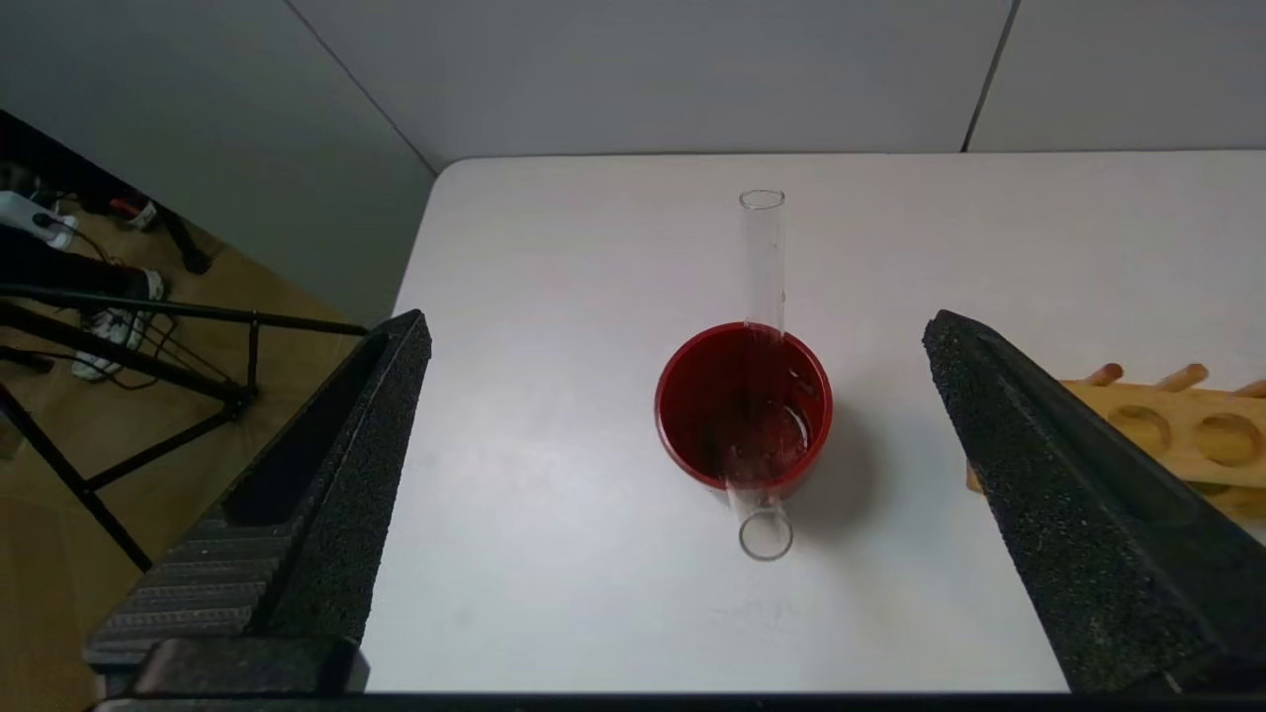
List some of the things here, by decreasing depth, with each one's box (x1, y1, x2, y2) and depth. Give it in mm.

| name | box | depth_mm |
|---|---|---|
| black metal stand | [154, 202, 211, 275] | 1689 |
| red cup | [655, 322, 833, 498] | 348 |
| wooden test tube rack | [1061, 363, 1266, 519] | 254 |

